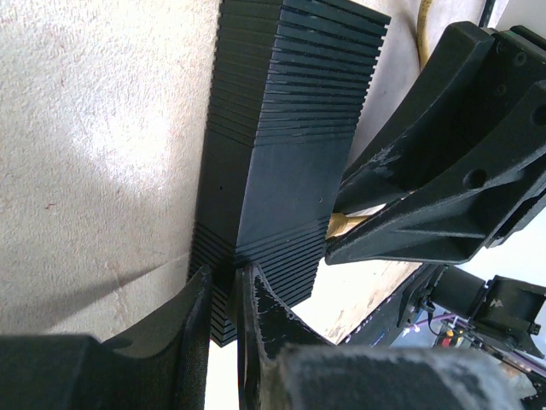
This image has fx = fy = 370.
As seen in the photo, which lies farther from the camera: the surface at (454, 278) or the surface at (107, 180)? the surface at (454, 278)
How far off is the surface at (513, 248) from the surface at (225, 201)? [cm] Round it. 80cm
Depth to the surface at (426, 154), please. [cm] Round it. 21cm
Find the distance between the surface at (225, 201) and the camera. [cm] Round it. 14cm
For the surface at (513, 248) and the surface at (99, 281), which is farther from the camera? the surface at (513, 248)
